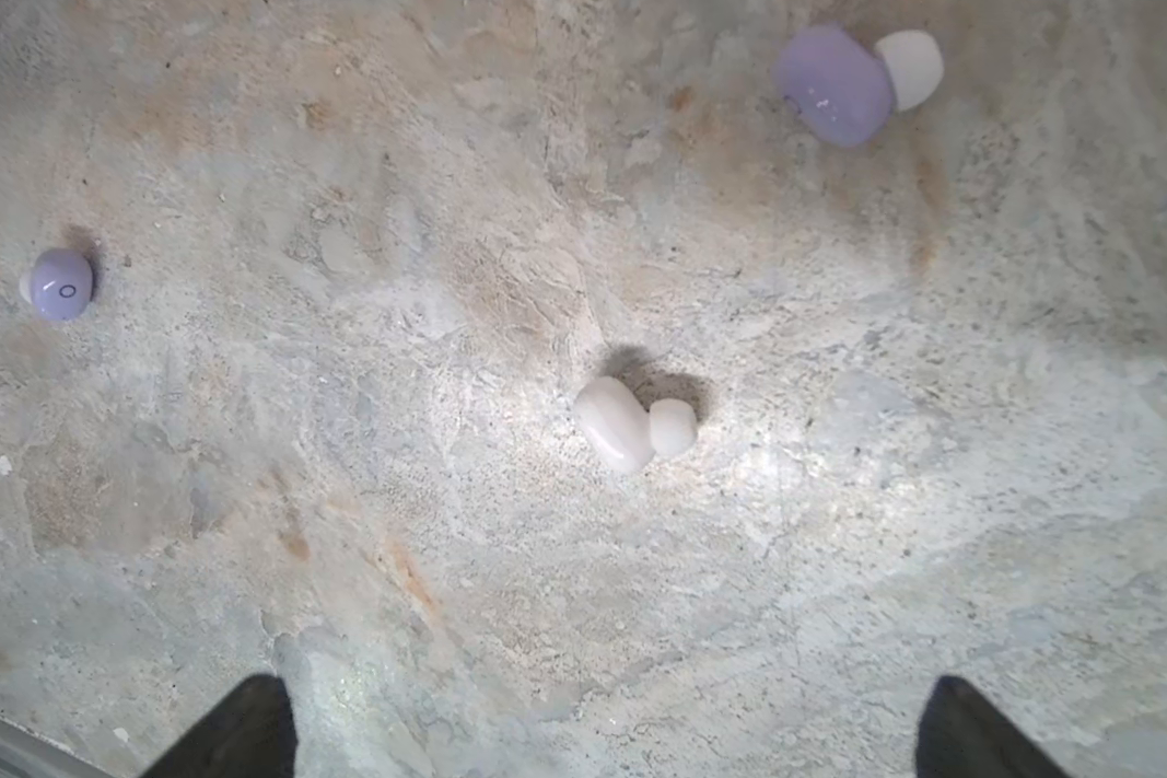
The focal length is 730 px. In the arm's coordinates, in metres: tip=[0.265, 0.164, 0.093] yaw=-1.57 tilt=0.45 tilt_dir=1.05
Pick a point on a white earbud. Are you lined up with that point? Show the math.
White earbud: at (629, 425)
Where the gripper would land: (719, 449)
Gap right in the image ≈ -0.017 m
Gap up in the image ≈ 0.007 m
Image right, in the arm's axes = (cos(yaw), sin(yaw)) = (cos(-1.57), sin(-1.57)) = (0.001, -1.000)
Image up, in the arm's axes = (-sin(yaw), cos(yaw)) = (1.000, 0.001)
Move = gap right × image right + gap up × image up = -0.017 × (0.001, -1.000) + 0.007 × (1.000, 0.001) = (0.007, 0.017) m
Target = tip + move = (0.265, 0.164) + (0.007, 0.017) = (0.272, 0.181) m
Length of the move = √(0.007² + 0.017²) = 0.018 m
Lined up (within 0.02 m)? 0.018 < 0.02, so yes
